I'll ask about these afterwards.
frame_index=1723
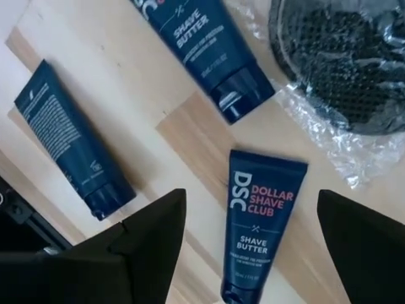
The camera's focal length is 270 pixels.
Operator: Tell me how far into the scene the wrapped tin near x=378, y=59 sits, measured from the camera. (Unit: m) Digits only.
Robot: 0.108
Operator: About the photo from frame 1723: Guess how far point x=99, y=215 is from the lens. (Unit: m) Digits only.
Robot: 0.173
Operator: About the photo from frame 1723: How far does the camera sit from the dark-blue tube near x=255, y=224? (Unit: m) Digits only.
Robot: 0.161
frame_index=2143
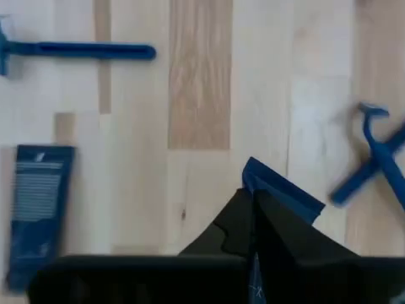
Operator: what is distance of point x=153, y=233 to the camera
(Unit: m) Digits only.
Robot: 0.201
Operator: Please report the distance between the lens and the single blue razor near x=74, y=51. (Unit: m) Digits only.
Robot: 0.195
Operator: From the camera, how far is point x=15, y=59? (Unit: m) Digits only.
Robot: 0.204
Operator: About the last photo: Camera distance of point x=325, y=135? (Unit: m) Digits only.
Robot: 0.183
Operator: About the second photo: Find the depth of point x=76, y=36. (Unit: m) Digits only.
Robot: 0.198
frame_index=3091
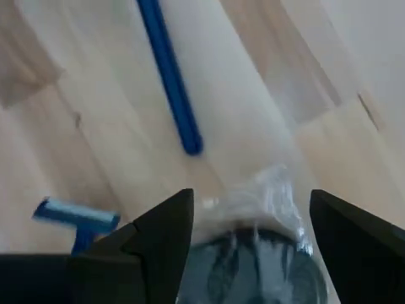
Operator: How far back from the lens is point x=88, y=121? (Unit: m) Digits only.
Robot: 0.151
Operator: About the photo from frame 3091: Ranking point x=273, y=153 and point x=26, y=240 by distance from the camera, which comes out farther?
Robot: point x=26, y=240
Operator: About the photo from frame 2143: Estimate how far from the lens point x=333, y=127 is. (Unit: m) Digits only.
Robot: 0.182
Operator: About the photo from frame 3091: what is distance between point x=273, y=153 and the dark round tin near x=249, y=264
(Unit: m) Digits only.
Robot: 0.056
